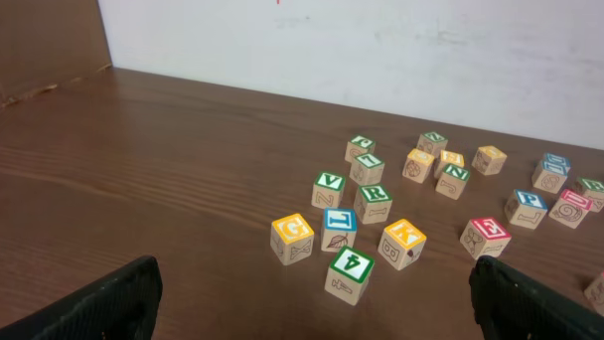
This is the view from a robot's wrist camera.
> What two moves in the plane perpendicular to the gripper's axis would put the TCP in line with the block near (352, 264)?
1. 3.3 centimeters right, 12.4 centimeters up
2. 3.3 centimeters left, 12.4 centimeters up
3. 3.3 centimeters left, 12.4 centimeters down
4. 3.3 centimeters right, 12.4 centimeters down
4.
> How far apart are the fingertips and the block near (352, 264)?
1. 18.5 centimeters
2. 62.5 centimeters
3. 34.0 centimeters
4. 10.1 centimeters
1.
